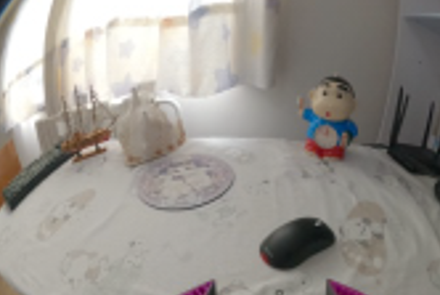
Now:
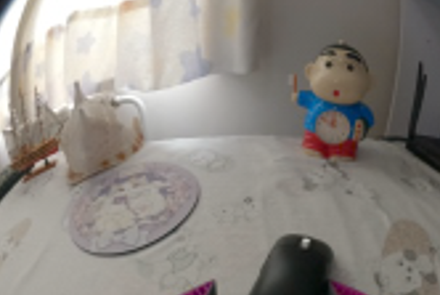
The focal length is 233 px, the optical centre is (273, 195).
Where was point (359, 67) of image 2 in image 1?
[346, 95]
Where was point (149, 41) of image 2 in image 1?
[188, 56]
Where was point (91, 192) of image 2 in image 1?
[151, 172]
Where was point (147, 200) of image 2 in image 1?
[198, 178]
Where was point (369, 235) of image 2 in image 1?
[340, 207]
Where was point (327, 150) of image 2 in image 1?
[322, 152]
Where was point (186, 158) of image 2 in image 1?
[222, 152]
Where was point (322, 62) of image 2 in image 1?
[320, 90]
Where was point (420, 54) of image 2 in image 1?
[410, 74]
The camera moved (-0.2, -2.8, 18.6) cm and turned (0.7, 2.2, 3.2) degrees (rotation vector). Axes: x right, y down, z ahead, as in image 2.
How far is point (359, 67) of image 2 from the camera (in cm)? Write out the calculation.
In image 1: (346, 95)
Lens distortion: too large to triangulate
Depth ≈ 33.0 cm
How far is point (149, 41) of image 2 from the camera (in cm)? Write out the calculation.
In image 1: (188, 56)
Lens distortion: too large to triangulate
Depth ≈ 45.1 cm
